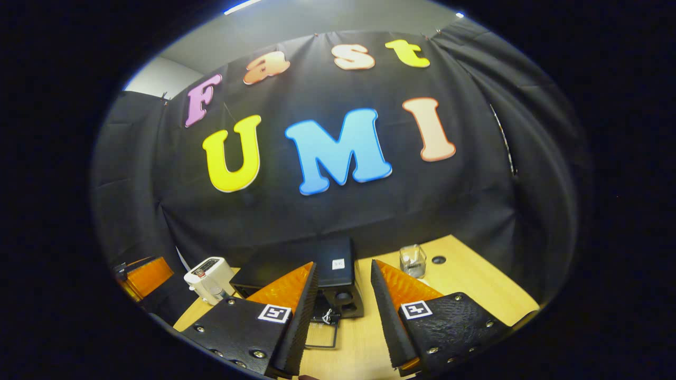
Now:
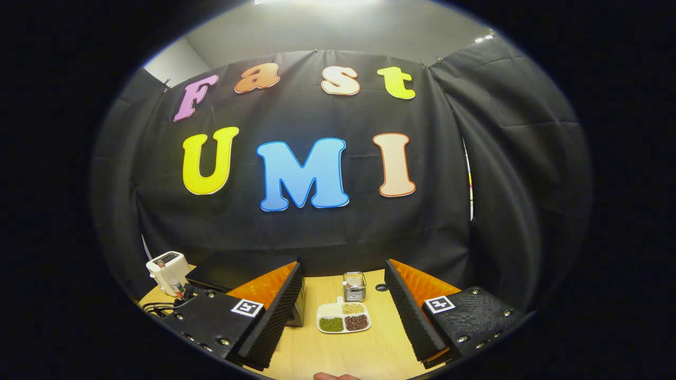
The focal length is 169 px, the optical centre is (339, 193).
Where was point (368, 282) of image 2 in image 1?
[427, 255]
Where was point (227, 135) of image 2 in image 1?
[250, 125]
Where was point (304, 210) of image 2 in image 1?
[347, 187]
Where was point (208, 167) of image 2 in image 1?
[235, 161]
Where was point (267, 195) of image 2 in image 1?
[305, 177]
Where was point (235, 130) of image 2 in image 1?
[257, 118]
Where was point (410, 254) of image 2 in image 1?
[460, 221]
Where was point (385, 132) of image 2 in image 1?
[413, 97]
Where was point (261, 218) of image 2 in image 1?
[302, 203]
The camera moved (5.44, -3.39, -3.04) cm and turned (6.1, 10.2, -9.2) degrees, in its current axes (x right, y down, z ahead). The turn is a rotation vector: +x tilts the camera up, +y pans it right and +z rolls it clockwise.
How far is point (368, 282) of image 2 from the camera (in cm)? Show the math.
Same point in image 1: (427, 255)
Lens distortion: too large to triangulate
Depth by eye ≈ 59.3 cm
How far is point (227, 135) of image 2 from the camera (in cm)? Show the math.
Same point in image 1: (250, 125)
Lens distortion: too large to triangulate
Depth by eye ≈ 51.9 cm
